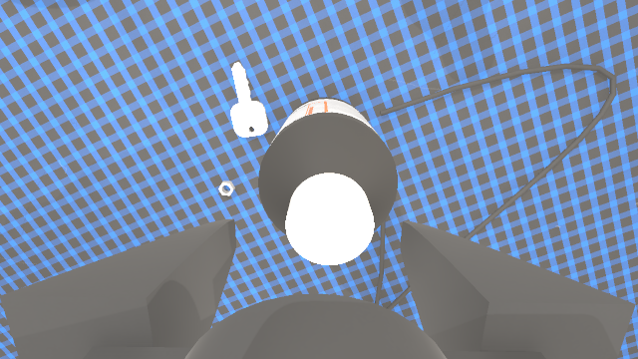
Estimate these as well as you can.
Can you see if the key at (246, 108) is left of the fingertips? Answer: yes
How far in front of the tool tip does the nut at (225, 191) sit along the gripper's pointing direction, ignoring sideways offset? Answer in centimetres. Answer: 10.8 centimetres
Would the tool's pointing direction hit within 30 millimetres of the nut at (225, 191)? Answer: no
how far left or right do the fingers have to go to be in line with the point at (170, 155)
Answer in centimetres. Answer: left by 10.7 centimetres
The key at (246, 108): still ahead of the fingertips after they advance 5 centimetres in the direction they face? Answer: yes
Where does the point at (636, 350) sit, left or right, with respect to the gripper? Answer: right
